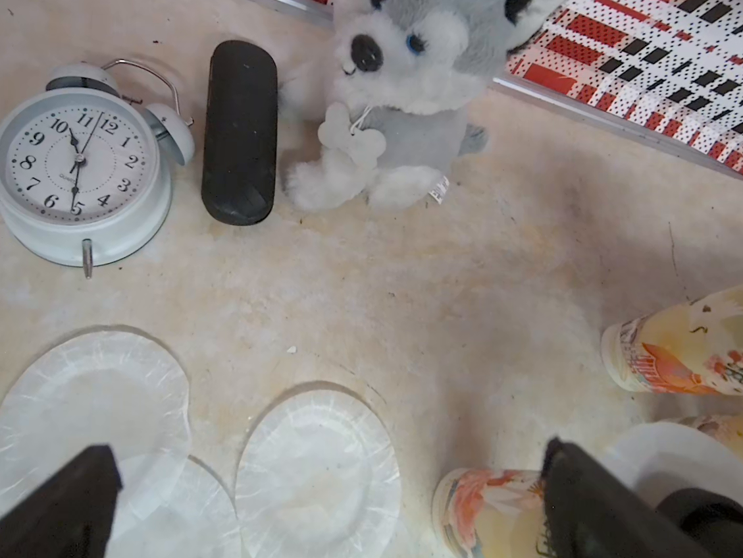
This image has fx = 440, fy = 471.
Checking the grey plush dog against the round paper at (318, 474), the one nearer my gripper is the grey plush dog.
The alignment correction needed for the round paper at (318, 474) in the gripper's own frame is 0.006 m left and 0.215 m down.
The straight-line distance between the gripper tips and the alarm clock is 0.280 m.
